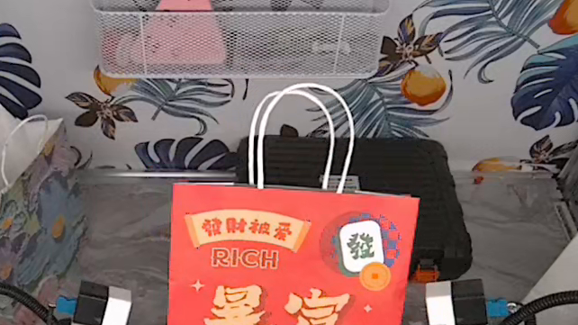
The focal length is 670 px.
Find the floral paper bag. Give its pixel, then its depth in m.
(3, 191), 0.857 m
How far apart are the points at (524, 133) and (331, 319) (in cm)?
80.7
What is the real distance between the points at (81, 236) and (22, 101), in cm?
26.9
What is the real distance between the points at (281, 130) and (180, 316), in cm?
68.9
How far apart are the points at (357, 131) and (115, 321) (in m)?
0.775
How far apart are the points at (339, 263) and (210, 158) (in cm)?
71.7
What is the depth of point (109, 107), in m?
1.174
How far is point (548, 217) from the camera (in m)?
1.190
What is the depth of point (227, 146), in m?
1.242
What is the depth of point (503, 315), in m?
0.545
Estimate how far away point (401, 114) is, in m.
1.179
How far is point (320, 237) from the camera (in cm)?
57.9
